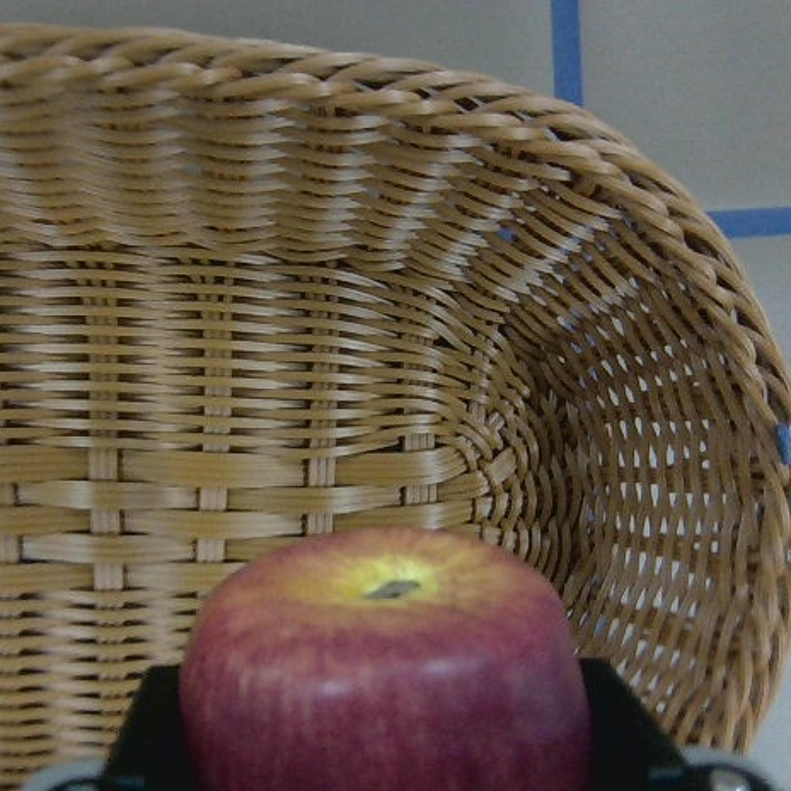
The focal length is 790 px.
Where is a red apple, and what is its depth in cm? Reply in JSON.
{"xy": [374, 672], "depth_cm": 12.7}
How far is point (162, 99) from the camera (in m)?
0.190
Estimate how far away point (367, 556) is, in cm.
15.4
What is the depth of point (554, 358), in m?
0.261
